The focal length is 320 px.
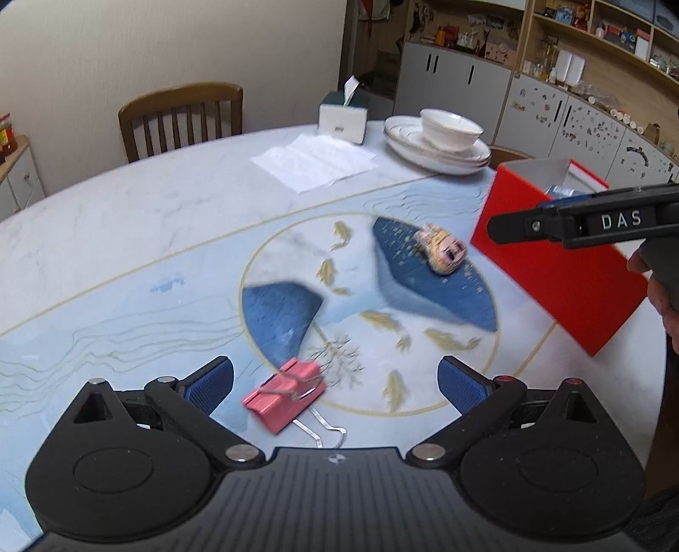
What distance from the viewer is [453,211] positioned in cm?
41.8

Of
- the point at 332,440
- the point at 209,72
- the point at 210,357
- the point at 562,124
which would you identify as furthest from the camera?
the point at 562,124

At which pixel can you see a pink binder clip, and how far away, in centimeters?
[283,393], 18.6 centimeters

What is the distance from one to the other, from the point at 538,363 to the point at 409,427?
0.146m

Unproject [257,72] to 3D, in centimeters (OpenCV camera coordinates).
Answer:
(-30.6, -81.7, 101.2)

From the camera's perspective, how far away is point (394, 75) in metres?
2.317

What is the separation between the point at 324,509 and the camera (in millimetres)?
44

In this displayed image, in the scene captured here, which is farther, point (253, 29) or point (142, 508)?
point (253, 29)

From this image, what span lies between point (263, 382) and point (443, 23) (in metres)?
3.013

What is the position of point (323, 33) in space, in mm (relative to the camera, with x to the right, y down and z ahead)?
(-53, -1042, 1025)

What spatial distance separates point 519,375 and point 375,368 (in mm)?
131

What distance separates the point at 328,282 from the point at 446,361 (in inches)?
7.12

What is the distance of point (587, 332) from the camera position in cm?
25.2

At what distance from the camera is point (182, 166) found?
0.450 meters

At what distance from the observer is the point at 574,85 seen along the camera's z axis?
51.93 inches

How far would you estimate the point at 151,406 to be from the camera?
2.98 inches

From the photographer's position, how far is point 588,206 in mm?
111

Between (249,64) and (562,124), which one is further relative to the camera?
(562,124)
